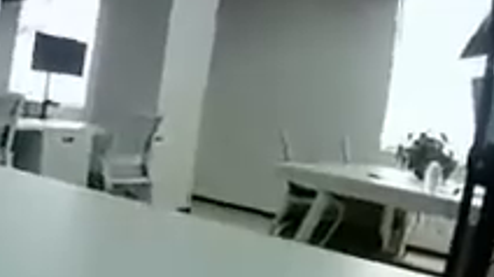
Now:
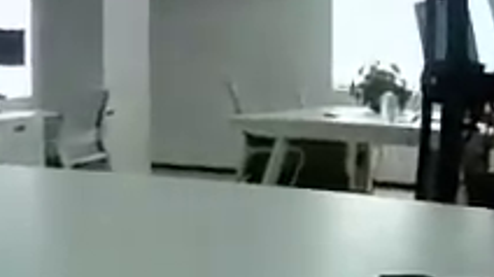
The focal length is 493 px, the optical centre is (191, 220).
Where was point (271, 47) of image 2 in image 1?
[326, 99]
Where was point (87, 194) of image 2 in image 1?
[131, 226]
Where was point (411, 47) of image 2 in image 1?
[462, 118]
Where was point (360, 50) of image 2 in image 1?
[412, 115]
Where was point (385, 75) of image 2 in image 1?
[434, 143]
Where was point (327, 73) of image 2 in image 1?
[376, 132]
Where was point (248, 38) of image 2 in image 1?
[304, 86]
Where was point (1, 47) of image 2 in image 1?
[61, 55]
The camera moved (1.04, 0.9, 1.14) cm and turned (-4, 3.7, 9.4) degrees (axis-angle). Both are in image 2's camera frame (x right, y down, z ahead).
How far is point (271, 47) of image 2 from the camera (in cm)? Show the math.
In image 1: (326, 99)
Lens distortion: too large to triangulate
Estimated depth ≈ 456.8 cm
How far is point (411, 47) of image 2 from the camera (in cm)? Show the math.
In image 1: (462, 118)
Lens distortion: too large to triangulate
Estimated depth ≈ 396.2 cm
